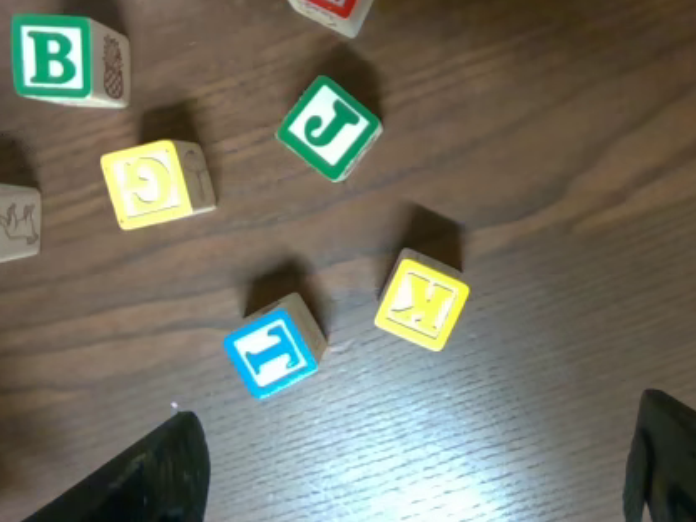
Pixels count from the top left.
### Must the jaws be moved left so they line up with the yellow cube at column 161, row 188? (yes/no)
yes

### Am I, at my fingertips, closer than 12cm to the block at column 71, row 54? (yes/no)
no

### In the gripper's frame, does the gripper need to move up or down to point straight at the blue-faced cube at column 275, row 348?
down

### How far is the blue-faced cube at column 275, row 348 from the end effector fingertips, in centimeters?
approx. 13.6cm

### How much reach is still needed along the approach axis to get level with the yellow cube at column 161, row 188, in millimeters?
approx. 130mm

